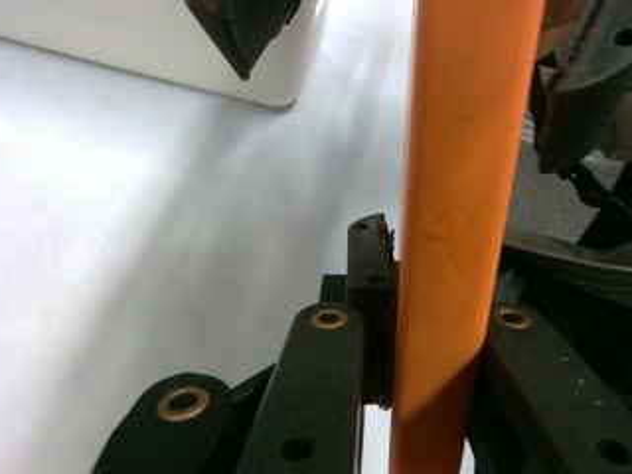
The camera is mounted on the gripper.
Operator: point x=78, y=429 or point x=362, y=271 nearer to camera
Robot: Point x=362, y=271.
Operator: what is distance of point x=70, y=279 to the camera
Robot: 21.4 centimetres.
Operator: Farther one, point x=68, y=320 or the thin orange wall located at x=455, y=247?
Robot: Point x=68, y=320.
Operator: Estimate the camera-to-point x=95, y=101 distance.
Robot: 27.6 centimetres.
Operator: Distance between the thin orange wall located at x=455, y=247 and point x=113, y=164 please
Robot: 23.5 centimetres.
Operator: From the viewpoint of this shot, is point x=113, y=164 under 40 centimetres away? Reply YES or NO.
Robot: YES.
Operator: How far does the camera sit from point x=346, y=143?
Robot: 27.9 centimetres.
